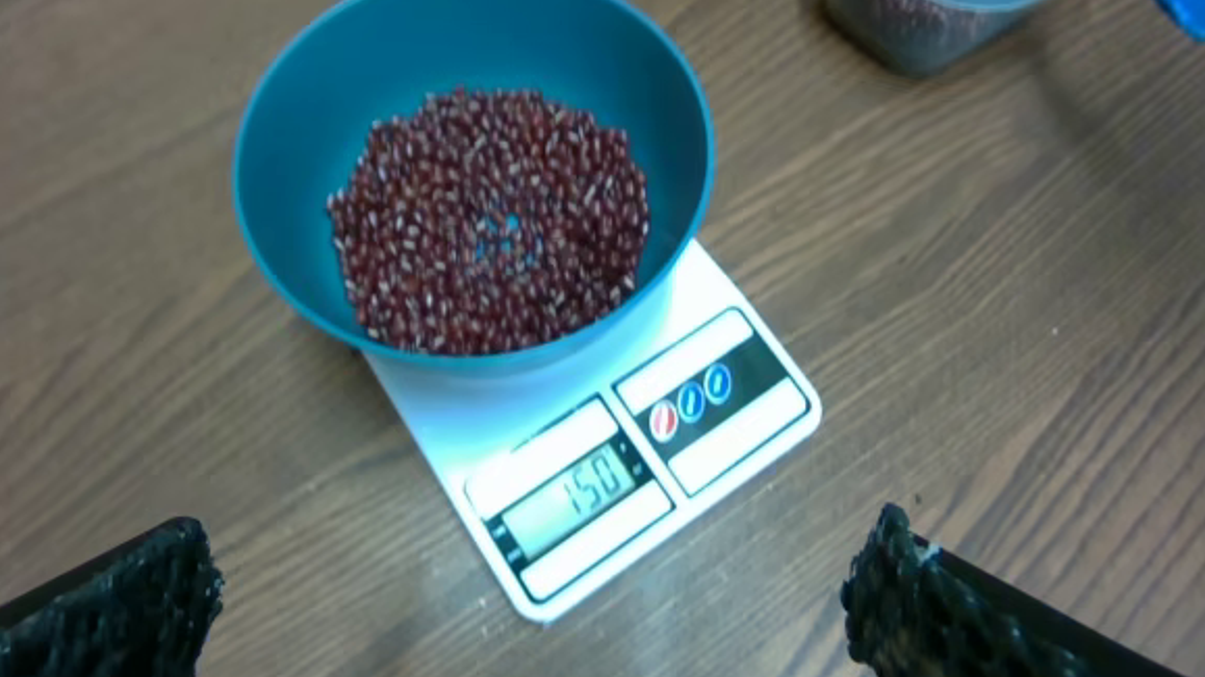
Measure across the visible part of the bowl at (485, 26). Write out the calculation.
Real span ≈ 16.5 cm
Edge pixels: (234, 166), (712, 166)
Span in pixels = 712 − 234 = 478 px
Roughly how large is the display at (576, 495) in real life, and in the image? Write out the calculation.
Real span ≈ 5.2 cm
Edge pixels: (515, 536), (624, 464)
Span in pixels = √((624 − 515)² + (536 − 464)²) = 131 px
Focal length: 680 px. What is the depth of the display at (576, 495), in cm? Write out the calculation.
Depth = focal length × real span / span in pixels = 680 × 5.2 / 131 = 27.0 cm
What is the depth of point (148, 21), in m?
0.400
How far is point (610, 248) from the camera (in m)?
0.275
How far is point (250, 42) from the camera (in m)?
0.392
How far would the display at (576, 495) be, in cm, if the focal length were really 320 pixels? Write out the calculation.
Depth = focal length × real span / span in pixels = 320 × 5.2 / 131 = 12.7 cm
